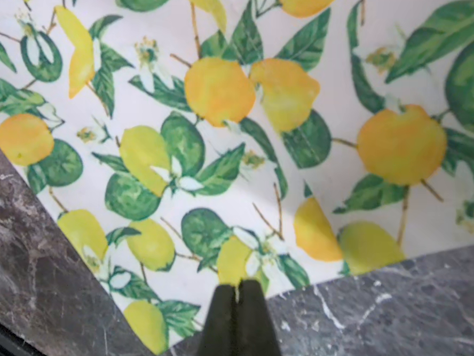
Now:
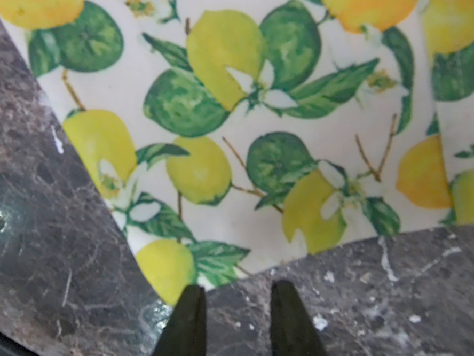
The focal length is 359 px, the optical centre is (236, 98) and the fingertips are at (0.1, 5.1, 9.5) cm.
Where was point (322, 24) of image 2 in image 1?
[197, 124]
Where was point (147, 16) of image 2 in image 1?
[92, 141]
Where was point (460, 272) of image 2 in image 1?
[400, 318]
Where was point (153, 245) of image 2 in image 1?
[132, 305]
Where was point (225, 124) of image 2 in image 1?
[160, 207]
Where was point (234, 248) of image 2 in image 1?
[188, 305]
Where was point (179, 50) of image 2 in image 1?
[117, 159]
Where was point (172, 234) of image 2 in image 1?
[143, 296]
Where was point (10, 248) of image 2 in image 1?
[65, 310]
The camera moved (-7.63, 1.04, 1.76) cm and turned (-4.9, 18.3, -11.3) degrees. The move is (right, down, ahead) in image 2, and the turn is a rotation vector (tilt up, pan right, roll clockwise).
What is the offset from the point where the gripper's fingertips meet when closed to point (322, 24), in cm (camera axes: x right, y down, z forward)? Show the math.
Same point in image 1: (197, 124)
Lens distortion: small
Without the rotation = (197, 124) rotated by (4.9, -18.3, 11.3) degrees = (72, 73)
Shift in x = 72 − 322 = -250 px
Pixels from centre = 72 − 236 = -164 px
Depth = (focal length × move right − pixels from centre × move ahead) / shift = (359 × (-7.63) − (-164) × 1.76) / (-250) = (-2739.17 − (-288.64)) / (-250) = -2450.53 / (-250) = 9.8 cm
Right of the camera = (x − centre x) × depth / focal length = (322 − 236) × 9.8 / 359 = 2.3 cm
Down from the camera = (y − centre y) × depth / focal length = (24 − 98) × 9.8 / 359 = -2.0 cm
Offset = (right, down, depth) − fingertips = (2.3, -2.0, 9.8) − (0.1, 5.1, 9.5) = (2.2, -7.1, 0.3) cm
Would closing now pinch that exact spot? no
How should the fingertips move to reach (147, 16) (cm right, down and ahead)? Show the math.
Same point in image 1: (92, 141)
Lens distortion: small
Without the rotation = (92, 141) rotated by (4.9, -18.3, 11.3) degrees = (-69, 68)
Shift in x = -69 − 147 = -216 px
Pixels from centre = -69 − 236 = -305 px
Depth = (focal length × move right − pixels from centre × move ahead) / shift = (359 × (-7.63) − (-305) × 1.76) / (-216) = (-2739.17 − (-536.8)) / (-216) = -2202.37 / (-216) = 10.2 cm
Right of the camera = (x − centre x) × depth / focal length = (147 − 236) × 10.2 / 359 = -2.5 cm
Down from the camera = (y − centre y) × depth / focal length = (16 − 98) × 10.2 / 359 = -2.3 cm
Offset = (right, down, depth) − fingertips = (-2.5, -2.3, 10.2) − (0.1, 5.1, 9.5) = (-2.6, -7.4, 0.7) cm
Would closing now pinch that exact spot? no
